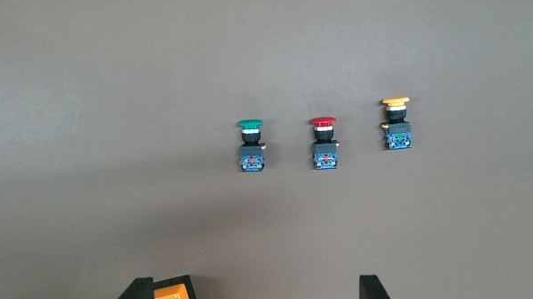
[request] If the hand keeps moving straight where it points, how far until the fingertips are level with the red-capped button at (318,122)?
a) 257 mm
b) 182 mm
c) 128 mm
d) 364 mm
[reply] d)
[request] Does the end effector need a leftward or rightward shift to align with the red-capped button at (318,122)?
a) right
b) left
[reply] a)
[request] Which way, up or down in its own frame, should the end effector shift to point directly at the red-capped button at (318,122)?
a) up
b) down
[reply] a)
